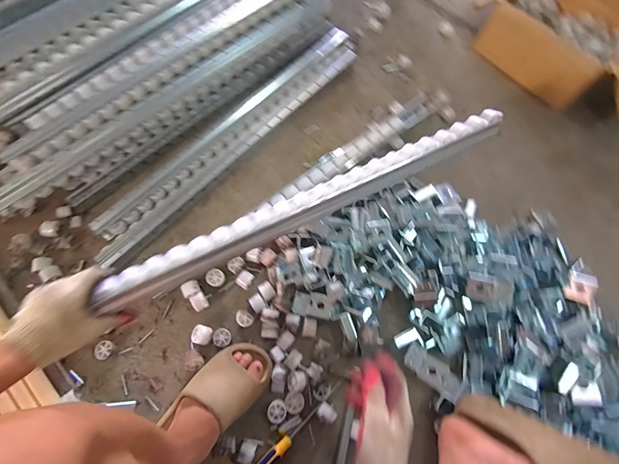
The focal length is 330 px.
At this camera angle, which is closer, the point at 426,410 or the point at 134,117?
the point at 426,410

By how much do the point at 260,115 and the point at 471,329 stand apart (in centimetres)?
69.3

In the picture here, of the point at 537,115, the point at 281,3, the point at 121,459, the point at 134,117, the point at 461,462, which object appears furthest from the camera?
the point at 537,115

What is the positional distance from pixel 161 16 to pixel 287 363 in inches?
32.04

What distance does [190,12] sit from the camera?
75.8 cm

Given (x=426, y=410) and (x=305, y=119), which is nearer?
(x=426, y=410)

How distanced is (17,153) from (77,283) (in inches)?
14.28

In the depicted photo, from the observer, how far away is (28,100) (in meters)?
0.68

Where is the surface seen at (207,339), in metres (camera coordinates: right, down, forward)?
(-0.200, 0.211, 0.645)

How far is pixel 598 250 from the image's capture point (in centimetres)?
78.0

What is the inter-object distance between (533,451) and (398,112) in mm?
734

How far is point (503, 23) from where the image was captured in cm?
89.6

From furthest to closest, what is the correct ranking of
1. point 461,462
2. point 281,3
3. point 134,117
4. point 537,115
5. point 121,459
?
point 537,115
point 281,3
point 134,117
point 461,462
point 121,459

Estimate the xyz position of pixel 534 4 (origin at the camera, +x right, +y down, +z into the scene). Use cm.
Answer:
(66.5, -67.3, 97.1)

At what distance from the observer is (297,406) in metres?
0.61

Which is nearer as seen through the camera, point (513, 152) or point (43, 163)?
point (43, 163)

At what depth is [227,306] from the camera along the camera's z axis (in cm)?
70.5

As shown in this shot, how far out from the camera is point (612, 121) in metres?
0.93

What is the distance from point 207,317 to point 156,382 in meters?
0.15

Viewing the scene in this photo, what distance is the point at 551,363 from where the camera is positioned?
0.61 metres

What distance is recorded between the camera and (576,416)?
24.07 inches

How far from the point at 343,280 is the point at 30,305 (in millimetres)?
504

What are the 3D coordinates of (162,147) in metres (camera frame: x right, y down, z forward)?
(-0.356, -0.205, 0.795)
